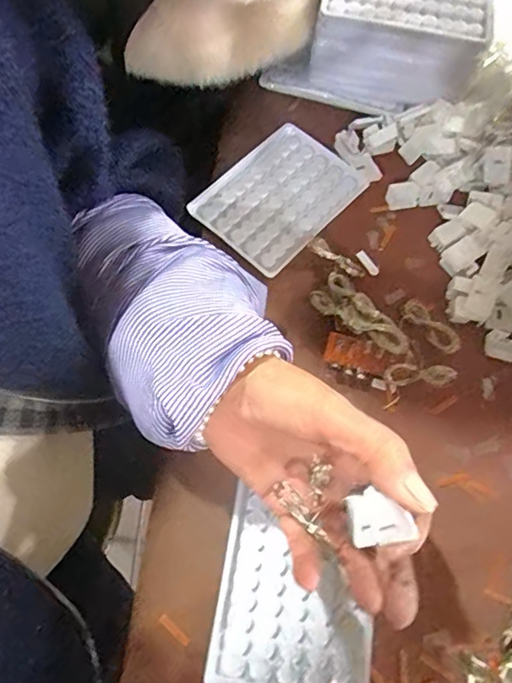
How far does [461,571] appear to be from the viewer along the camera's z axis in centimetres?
32.8

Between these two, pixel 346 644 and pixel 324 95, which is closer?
pixel 346 644

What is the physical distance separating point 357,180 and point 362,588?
0.320 m

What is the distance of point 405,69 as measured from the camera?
0.412 m

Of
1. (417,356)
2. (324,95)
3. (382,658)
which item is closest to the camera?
(382,658)

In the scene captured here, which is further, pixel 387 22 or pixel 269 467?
pixel 387 22

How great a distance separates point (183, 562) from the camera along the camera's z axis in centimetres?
32.2

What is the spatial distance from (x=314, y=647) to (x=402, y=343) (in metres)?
0.202

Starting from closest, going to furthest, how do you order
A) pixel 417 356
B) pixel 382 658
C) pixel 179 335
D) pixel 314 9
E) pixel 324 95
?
pixel 179 335 < pixel 382 658 < pixel 417 356 < pixel 314 9 < pixel 324 95

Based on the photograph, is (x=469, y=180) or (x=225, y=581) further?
(x=469, y=180)

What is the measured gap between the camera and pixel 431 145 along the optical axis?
1.412ft

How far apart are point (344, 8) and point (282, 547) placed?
1.279 ft

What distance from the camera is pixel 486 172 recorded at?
15.79 inches

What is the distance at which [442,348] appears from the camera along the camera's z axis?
0.367 m

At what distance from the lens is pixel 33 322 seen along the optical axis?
0.842 ft

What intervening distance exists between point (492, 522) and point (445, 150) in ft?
0.969

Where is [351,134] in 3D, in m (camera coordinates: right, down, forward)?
(0.085, -0.184, 0.449)

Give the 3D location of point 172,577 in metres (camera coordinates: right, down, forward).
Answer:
(-0.053, 0.149, 0.319)

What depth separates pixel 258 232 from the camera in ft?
1.348

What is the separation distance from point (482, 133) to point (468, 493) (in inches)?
10.66

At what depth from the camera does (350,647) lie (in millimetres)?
303

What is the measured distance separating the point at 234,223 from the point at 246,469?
209 millimetres

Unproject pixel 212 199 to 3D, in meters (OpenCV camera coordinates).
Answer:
(-0.036, -0.119, 0.422)
